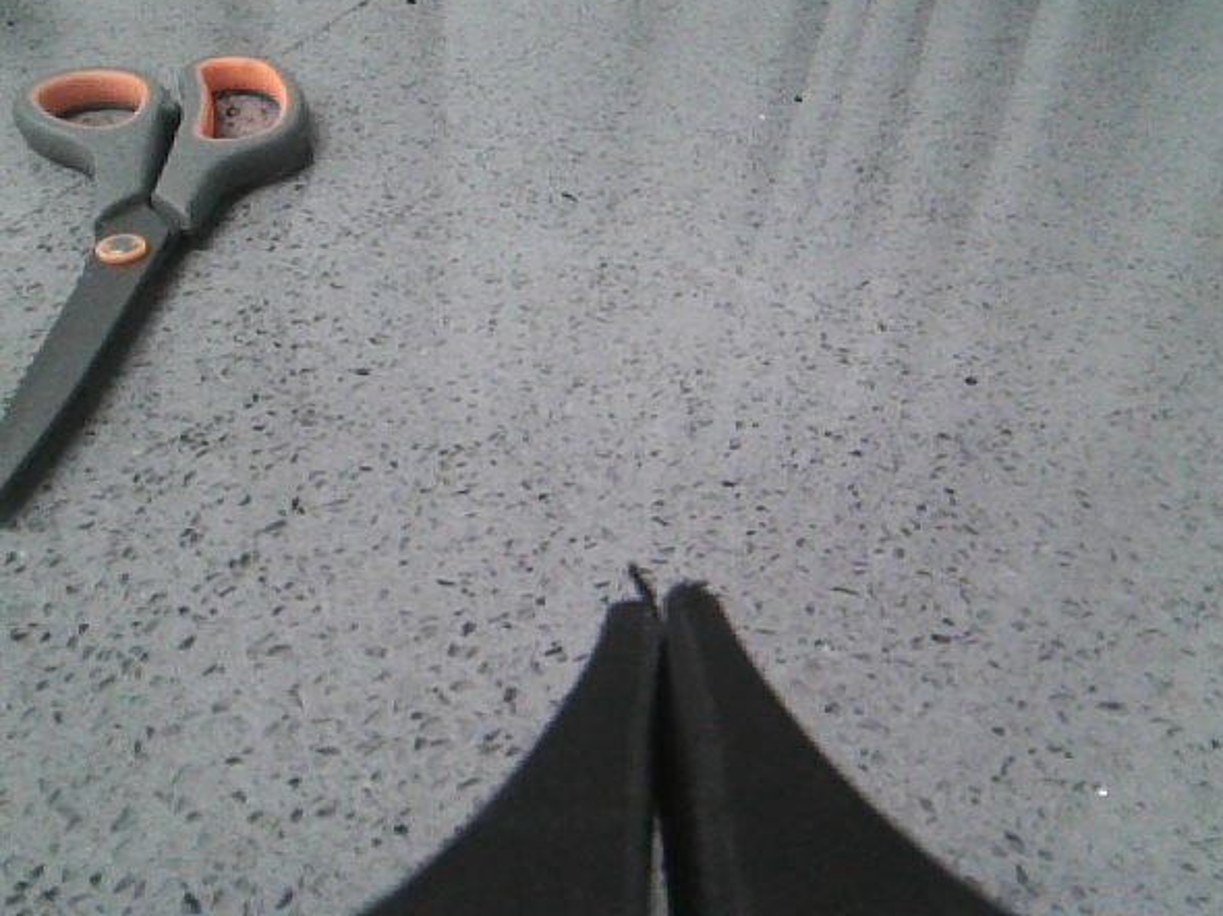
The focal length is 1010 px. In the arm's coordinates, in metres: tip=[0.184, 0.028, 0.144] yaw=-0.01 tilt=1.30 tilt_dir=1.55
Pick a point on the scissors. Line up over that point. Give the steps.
Scissors: pixel (94, 127)
Going straight down, the gripper lands at: (663, 865)
Gap right in the image ≈ -0.154 m
Gap up in the image ≈ 0.194 m
Image right, in the arm's axes = (cos(yaw), sin(yaw)) = (cos(-0.01), sin(-0.01)) = (1.000, -0.010)
Image up, in the arm's axes = (-sin(yaw), cos(yaw)) = (0.010, 1.000)
Move = gap right * image right + gap up * image up = -0.154 * (1.000, -0.010) + 0.194 * (0.010, 1.000) = (-0.152, 0.196) m
Target = tip + move = (0.184, 0.028) + (-0.152, 0.196) = (0.032, 0.224) m
Distance to move = sqrt((-0.152)^2 + 0.196^2) = 0.248 m
Already lined up (within 0.02 m)? 0.248 >= 0.02, so no
